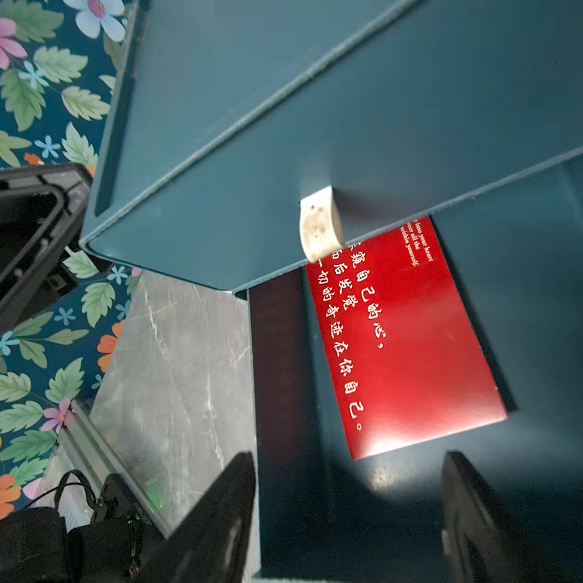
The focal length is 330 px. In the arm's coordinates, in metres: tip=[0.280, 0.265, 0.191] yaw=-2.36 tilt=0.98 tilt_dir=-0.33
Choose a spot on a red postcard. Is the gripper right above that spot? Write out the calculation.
Red postcard: pixel (407, 353)
Spot straight below the gripper: (474, 445)
Error right in the image ≈ -0.015 m
Error up in the image ≈ 0.050 m
Image right, in the arm's axes = (cos(yaw), sin(yaw)) = (cos(-2.36), sin(-2.36)) = (-0.710, -0.704)
Image up, in the arm's axes = (-sin(yaw), cos(yaw)) = (0.704, -0.710)
Move = error right · image right + error up · image up = -0.015 · (-0.710, -0.704) + 0.050 · (0.704, -0.710) = (0.046, -0.025) m
Target = tip + move = (0.280, 0.265) + (0.046, -0.025) = (0.326, 0.240) m
Length of the move = √(0.046² + (-0.025)²) = 0.052 m
Lined up (within 0.02 m)? 0.052 ≥ 0.02, so no
